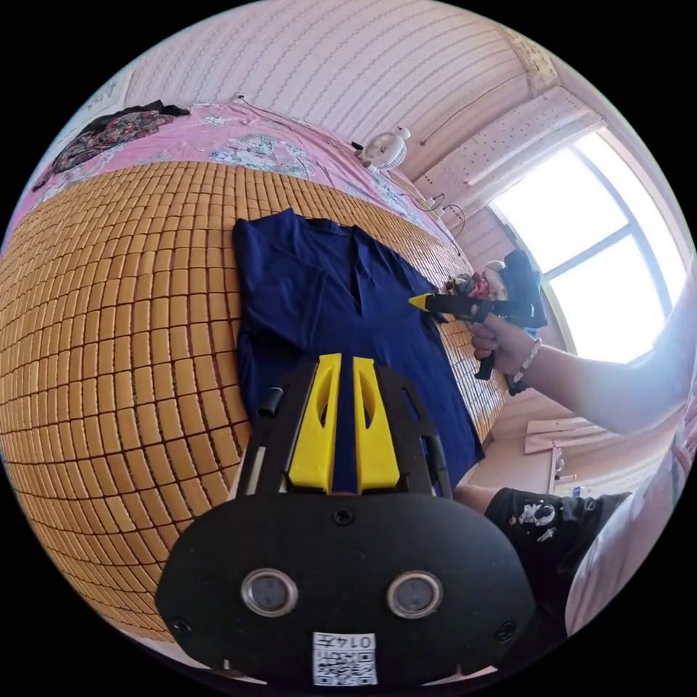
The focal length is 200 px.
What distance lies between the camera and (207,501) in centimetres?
14.8

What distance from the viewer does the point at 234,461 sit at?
0.18m

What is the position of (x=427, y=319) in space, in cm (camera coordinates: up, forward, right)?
(9.5, 51.9, 20.5)

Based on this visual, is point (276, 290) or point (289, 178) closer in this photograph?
point (276, 290)

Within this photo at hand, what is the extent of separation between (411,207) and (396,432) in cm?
126.3

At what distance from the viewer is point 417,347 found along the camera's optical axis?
0.45 metres

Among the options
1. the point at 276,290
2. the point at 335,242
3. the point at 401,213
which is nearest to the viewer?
the point at 276,290

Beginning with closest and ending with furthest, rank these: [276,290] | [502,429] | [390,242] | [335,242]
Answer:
1. [276,290]
2. [335,242]
3. [390,242]
4. [502,429]

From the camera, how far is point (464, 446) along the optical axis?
0.43m

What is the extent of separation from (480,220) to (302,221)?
196.1 cm

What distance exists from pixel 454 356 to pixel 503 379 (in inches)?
19.48

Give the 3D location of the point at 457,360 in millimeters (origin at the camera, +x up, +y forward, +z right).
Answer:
(-15, 548, 312)

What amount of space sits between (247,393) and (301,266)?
0.769 feet

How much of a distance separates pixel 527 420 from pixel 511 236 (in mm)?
1679

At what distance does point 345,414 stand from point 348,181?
2.686 ft

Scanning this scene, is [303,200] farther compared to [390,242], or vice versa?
[390,242]

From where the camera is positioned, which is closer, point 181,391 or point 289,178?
point 181,391

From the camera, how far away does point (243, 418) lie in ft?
0.68

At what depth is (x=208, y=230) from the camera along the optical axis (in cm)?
24.9

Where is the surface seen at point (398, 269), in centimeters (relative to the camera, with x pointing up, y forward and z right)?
(23.0, 51.6, 13.1)

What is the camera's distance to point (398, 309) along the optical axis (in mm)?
464

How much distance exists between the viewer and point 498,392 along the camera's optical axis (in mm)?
699

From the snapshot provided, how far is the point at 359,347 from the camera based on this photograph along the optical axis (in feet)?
1.16
